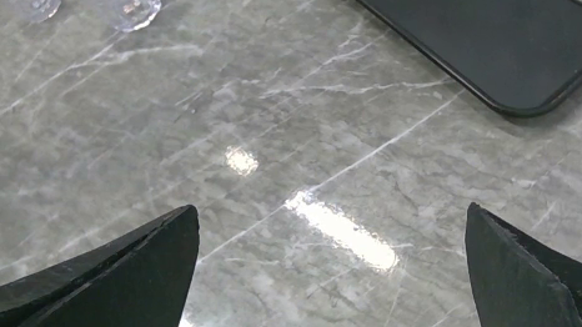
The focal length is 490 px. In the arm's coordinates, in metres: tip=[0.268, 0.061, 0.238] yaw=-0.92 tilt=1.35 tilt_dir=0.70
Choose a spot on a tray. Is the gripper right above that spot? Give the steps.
Tray: at (480, 4)
Spot straight below the gripper: (406, 325)
Gap right in the image ≈ 0.082 m
Gap up in the image ≈ 0.284 m
Image right, in the arm's axes = (cos(yaw), sin(yaw)) = (cos(-0.92), sin(-0.92)) = (0.606, -0.796)
Image up, in the arm's axes = (-sin(yaw), cos(yaw)) = (0.796, 0.606)
Move = gap right × image right + gap up × image up = 0.082 × (0.606, -0.796) + 0.284 × (0.796, 0.606) = (0.276, 0.107) m
Target = tip + move = (0.268, 0.061) + (0.276, 0.107) = (0.544, 0.168) m
Length of the move = √(0.276² + 0.107²) = 0.296 m
Lined up (within 0.02 m)? 0.296 ≥ 0.02, so no
